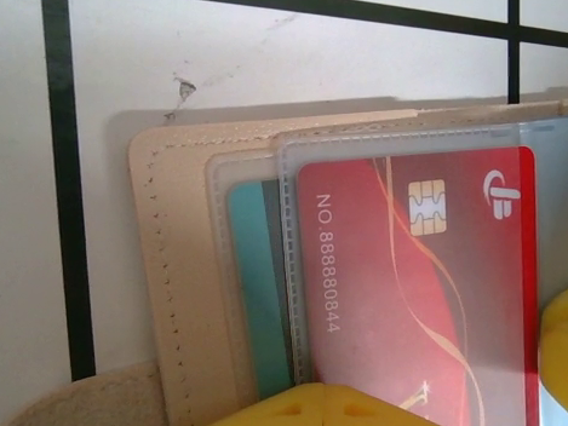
Of the teal card seen at (256, 292) and the spot at (528, 420), the camera is farther from the spot at (528, 420).
Measured in 3D, the distance from the teal card seen at (256, 292) to the red credit card seen at (416, 292) is 3.3 centimetres.
Judging by eye, the red credit card seen at (416, 292) is 9.6 centimetres from the camera.
Going straight from the spot at (338, 115) to the spot at (91, 202) covers 4.9 centimetres.
Looking at the spot at (339, 408) and the spot at (453, 369), what sits nearer the lens is the spot at (339, 408).
